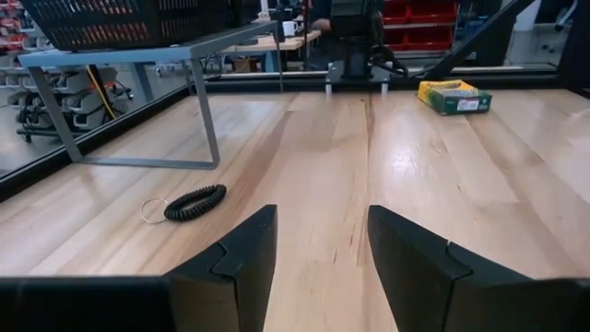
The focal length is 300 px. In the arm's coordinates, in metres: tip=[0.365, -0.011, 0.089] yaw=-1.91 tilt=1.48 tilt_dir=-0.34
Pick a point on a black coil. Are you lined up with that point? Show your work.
Black coil: at (212, 194)
Going straight down, the gripper lands: below the image
Gap right in the image ≈ -0.103 m
Gap up in the image ≈ 0.171 m
Image right, in the arm's axes = (cos(yaw), sin(yaw)) = (cos(-1.91), sin(-1.91)) = (-0.333, -0.943)
Image up, in the arm's axes = (-sin(yaw), cos(yaw)) = (0.943, -0.333)
Move = gap right × image right + gap up × image up = -0.103 × (-0.333, -0.943) + 0.171 × (0.943, -0.333) = (0.196, 0.040) m
Goal = tip + move = (0.365, -0.011) + (0.196, 0.040) = (0.561, 0.029) m
Length of the move = √(0.196² + 0.040²) = 0.200 m
Lined up (within 0.02 m)? 0.200 ≥ 0.02, so no
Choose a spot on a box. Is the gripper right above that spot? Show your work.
Box: at (455, 98)
Going straight down, the gripper lands: below the image
Gap right in the image ≈ 0.220 m
Gap up in the image ≈ 0.347 m
Image right, in the arm's axes = (cos(yaw), sin(yaw)) = (cos(-1.91), sin(-1.91)) = (-0.333, -0.943)
Image up, in the arm's axes = (-sin(yaw), cos(yaw)) = (0.943, -0.333)
Move = gap right × image right + gap up × image up = 0.220 × (-0.333, -0.943) + 0.347 × (0.943, -0.333) = (0.254, -0.323) m
Goal = tip + move = (0.365, -0.011) + (0.254, -0.323) = (0.619, -0.334) m
Length of the move = √(0.254² + (-0.323)²) = 0.411 m
Lined up (within 0.02 m)? 0.411 ≥ 0.02, so no
